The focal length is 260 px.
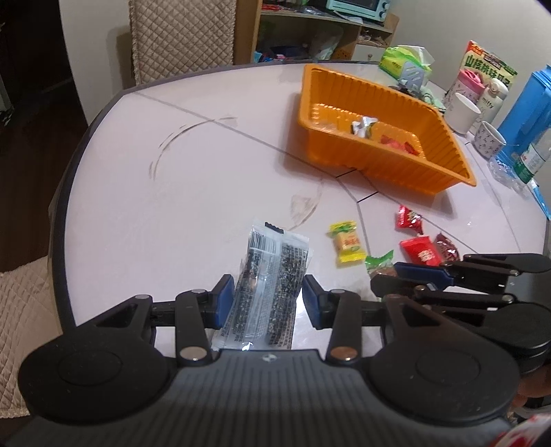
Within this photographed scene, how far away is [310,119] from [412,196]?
0.635 feet

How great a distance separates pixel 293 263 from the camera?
154 mm

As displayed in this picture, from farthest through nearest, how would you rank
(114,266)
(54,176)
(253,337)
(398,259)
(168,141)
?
(54,176) > (168,141) > (398,259) > (114,266) > (253,337)

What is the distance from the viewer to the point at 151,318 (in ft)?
0.277

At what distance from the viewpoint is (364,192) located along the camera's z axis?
0.320 metres

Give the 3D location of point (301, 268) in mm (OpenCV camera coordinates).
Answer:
(20, 31, 156)

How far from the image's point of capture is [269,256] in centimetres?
14.9

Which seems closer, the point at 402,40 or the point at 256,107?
the point at 256,107

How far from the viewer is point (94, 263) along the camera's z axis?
215mm

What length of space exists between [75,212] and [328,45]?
1.385 metres

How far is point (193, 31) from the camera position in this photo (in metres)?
0.795

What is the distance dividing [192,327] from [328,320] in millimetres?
56

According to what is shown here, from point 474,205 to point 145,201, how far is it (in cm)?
51.7

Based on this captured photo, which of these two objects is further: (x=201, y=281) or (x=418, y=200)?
(x=418, y=200)

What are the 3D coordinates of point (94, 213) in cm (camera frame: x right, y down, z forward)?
(-20.0, -0.5, 24.5)

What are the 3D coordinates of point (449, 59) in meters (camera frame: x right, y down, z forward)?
(0.947, -0.830, 0.897)

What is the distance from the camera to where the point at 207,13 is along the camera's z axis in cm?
75.9

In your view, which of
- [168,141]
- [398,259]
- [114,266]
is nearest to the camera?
[114,266]

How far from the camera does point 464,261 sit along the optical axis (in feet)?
0.547

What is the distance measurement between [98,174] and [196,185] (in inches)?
5.45

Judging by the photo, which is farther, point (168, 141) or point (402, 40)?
point (402, 40)

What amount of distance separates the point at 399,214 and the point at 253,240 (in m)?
0.226

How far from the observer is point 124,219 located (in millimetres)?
248
